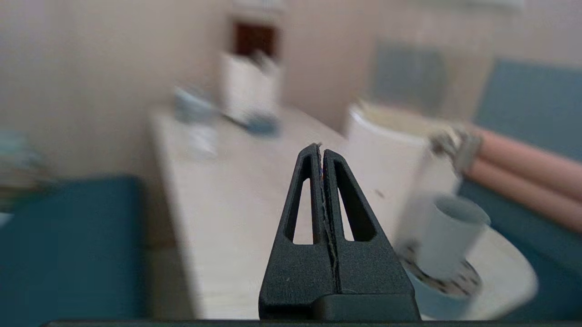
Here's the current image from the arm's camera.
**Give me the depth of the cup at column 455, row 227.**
39.2cm

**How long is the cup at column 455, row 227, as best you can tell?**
12.5cm

